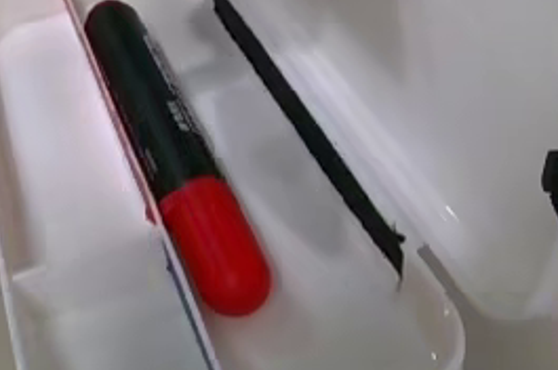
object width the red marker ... 0.020m
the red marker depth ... 0.222m
